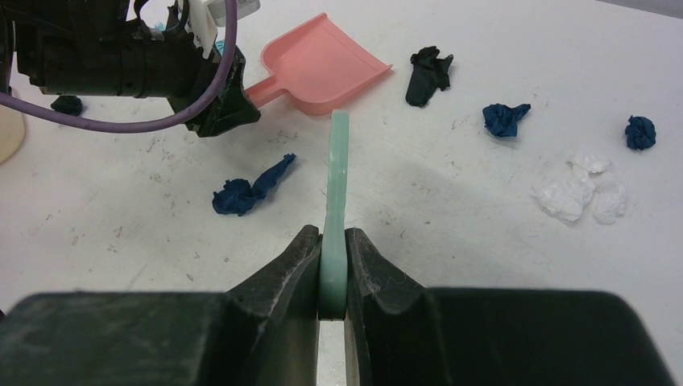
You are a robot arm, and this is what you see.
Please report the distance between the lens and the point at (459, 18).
roughly 18.1 inches
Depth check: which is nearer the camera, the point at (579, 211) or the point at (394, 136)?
the point at (579, 211)
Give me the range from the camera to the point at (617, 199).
roughly 13.0 inches
